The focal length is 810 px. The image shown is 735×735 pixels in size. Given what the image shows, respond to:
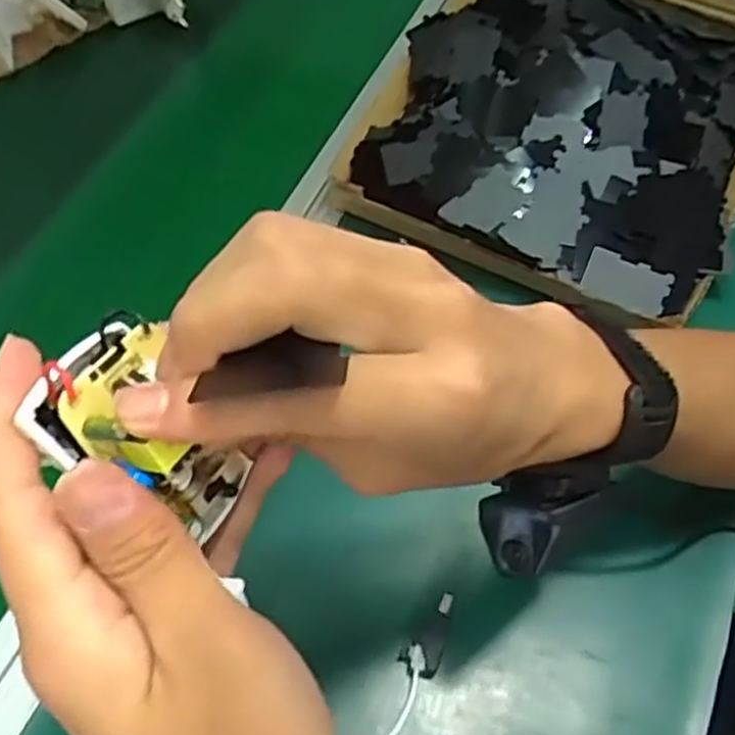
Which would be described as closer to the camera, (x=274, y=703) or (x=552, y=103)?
(x=274, y=703)

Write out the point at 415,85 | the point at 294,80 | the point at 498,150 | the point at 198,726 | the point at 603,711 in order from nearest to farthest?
the point at 198,726 < the point at 603,711 < the point at 498,150 < the point at 415,85 < the point at 294,80

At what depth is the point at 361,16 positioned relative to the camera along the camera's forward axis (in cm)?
121.4

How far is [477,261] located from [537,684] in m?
0.254

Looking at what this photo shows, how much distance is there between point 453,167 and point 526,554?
1.017 ft

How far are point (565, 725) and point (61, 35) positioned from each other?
2.042 ft

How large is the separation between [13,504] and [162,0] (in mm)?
584

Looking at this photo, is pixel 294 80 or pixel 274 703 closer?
pixel 274 703

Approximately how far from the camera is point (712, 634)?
1.378 ft

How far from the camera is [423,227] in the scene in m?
0.518

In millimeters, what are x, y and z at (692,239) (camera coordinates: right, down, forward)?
(211, -83, 512)

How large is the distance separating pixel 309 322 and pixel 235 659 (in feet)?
0.255

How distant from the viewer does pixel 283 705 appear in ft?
0.616

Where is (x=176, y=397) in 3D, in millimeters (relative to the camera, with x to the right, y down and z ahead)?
(-44, 7, 192)

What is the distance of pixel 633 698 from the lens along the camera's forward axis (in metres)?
0.401

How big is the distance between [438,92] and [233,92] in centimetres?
50.9

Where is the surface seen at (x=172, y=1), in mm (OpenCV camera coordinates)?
(-159, -298, 661)

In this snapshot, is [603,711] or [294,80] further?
[294,80]

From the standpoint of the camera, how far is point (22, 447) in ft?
0.656

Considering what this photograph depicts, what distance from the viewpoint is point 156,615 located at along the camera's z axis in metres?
0.189

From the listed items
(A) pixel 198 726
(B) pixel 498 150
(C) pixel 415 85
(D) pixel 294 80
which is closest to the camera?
(A) pixel 198 726

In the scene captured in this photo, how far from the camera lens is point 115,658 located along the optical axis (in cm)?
18.6

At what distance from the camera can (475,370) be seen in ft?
0.659
